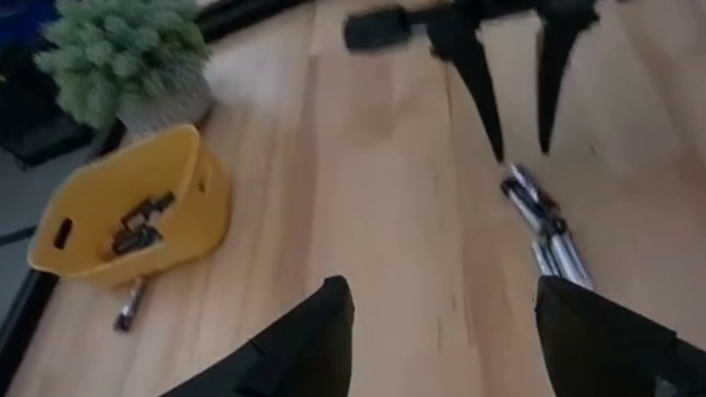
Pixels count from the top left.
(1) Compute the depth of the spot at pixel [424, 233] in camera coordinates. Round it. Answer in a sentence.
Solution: The depth is 31 cm.
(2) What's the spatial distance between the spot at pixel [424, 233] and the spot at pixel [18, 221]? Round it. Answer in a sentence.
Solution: I'd say 277 cm.
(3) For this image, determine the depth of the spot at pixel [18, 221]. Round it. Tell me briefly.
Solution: Looks like 251 cm.
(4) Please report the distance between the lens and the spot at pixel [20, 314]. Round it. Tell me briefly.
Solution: Around 44 cm.
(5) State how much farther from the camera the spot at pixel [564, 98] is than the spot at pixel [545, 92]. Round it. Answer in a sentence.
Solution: That's about 6 cm.
